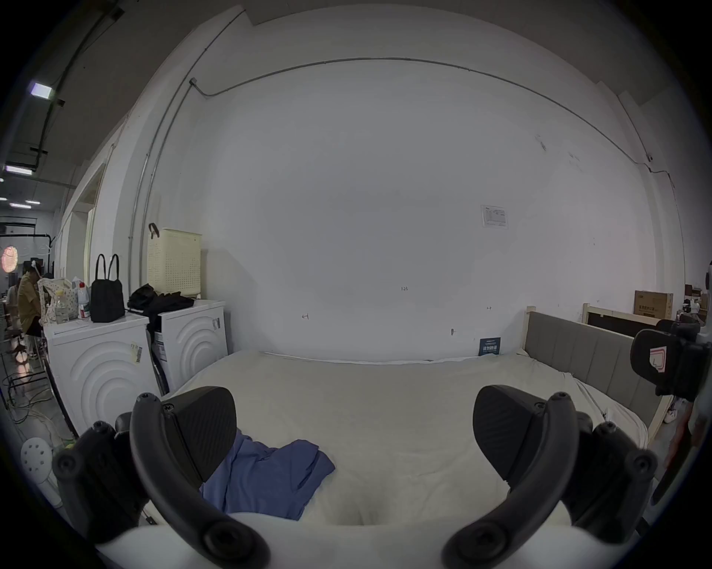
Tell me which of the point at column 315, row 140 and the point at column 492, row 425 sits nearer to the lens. point at column 492, row 425
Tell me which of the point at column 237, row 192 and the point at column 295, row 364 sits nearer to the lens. point at column 295, row 364
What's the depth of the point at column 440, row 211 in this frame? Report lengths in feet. 4.1
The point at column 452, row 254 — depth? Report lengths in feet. 4.1
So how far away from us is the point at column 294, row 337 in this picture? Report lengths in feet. 4.5
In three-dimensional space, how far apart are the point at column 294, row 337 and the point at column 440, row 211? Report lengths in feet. 4.3
